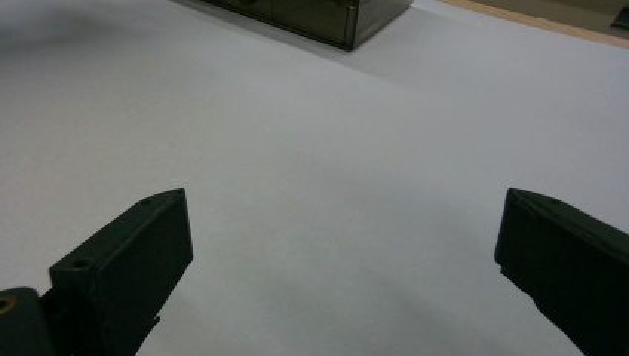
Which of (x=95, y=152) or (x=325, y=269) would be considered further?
(x=95, y=152)

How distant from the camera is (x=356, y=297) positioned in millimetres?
124

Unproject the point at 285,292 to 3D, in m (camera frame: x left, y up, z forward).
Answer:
(0.011, -0.044, 0.124)

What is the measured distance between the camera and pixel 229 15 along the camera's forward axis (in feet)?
0.972

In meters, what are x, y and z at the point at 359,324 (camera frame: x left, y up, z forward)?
(-0.017, -0.054, 0.117)

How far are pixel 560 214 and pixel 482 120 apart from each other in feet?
0.495

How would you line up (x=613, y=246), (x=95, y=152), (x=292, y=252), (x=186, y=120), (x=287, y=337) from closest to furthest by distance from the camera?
(x=613, y=246) < (x=287, y=337) < (x=292, y=252) < (x=95, y=152) < (x=186, y=120)

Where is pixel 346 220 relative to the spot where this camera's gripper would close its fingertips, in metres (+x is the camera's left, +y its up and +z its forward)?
(-0.006, -0.013, 0.036)

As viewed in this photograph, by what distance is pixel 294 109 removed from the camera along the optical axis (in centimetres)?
20.4

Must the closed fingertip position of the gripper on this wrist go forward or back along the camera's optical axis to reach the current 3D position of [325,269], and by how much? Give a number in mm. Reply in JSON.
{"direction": "forward", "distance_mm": 19}

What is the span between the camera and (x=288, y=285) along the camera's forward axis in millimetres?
126

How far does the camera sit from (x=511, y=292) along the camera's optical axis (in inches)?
5.05

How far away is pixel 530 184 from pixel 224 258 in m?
0.159

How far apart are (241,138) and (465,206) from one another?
0.405 ft

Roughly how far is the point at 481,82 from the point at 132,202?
0.241 metres

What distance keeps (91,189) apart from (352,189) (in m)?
0.126

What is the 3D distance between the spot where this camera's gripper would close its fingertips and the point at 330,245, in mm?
35

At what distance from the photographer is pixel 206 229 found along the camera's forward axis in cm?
14.2

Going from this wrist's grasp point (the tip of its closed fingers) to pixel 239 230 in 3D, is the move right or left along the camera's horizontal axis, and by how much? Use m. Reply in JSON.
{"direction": "left", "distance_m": 0.041}

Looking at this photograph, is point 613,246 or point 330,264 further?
point 330,264

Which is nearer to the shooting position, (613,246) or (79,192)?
(613,246)

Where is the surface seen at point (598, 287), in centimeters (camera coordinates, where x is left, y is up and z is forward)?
(-5.6, -2.2, 6.3)

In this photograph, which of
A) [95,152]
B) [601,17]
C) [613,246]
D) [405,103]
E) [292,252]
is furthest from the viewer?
[601,17]

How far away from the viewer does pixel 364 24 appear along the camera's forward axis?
0.828 feet

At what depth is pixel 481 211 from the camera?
0.511 feet

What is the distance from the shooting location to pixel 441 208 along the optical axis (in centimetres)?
15.6

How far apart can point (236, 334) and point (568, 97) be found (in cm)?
26.7
